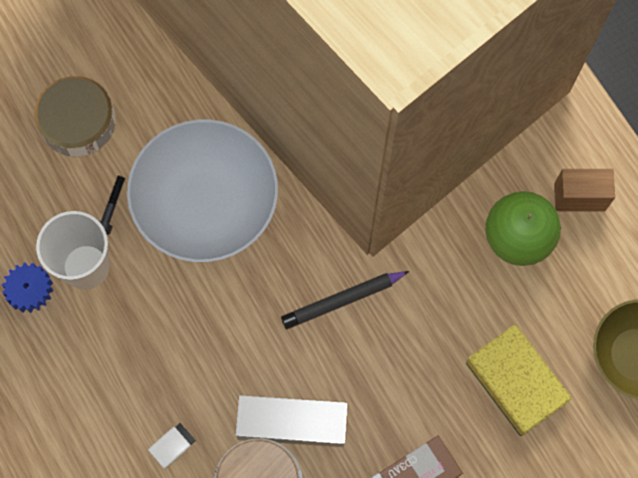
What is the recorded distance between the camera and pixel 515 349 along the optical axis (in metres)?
1.313

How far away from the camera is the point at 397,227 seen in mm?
1336

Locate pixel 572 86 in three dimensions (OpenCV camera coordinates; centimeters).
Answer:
(28.2, -17.0, 140.9)

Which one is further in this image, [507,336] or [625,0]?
[625,0]

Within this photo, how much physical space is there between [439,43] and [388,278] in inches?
15.96

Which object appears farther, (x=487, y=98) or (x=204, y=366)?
(x=204, y=366)

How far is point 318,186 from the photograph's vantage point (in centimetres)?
134.0

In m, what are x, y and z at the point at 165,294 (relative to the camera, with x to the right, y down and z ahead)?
(-0.164, 0.059, 1.357)

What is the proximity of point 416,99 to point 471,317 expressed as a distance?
1.399ft

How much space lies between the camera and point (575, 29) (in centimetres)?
118.9

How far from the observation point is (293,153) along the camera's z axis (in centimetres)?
133.2

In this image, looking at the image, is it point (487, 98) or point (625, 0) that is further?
point (625, 0)

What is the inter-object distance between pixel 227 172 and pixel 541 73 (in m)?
0.365

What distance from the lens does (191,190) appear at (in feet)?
4.548

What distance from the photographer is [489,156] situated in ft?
4.566

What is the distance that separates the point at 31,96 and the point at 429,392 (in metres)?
0.552

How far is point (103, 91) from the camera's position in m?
1.387
